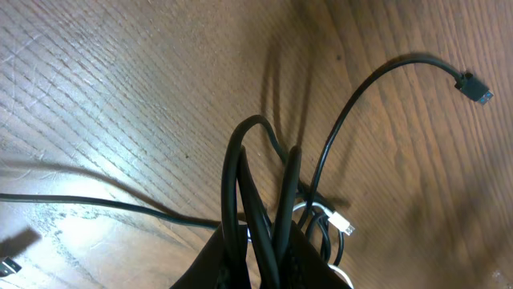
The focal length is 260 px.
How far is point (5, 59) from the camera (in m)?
0.139
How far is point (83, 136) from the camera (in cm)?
16.3
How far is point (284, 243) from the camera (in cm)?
7.3
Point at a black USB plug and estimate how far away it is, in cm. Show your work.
Pixel: (470, 87)
Endpoints: (468, 97), (480, 82)
Size in pixels = sqrt((480 - 468)^2 + (97 - 82)^2) = 19 px
Real size: about 1.6 cm
Depth = focal length * real size / size in pixels = 260 * 1.6 / 19 = 21.9 cm
